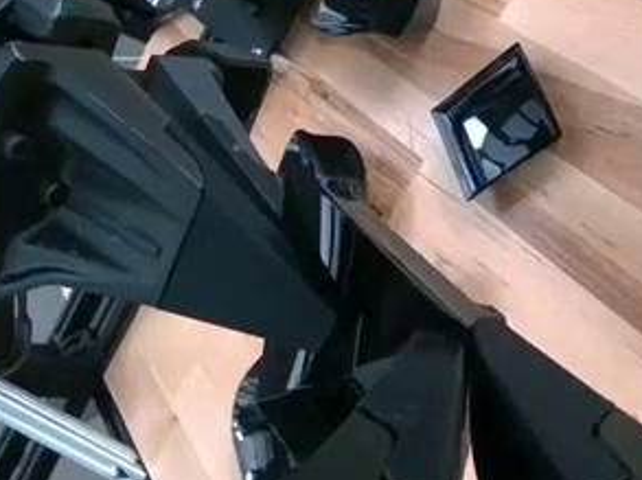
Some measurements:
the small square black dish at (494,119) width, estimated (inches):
2
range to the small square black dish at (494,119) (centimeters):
37
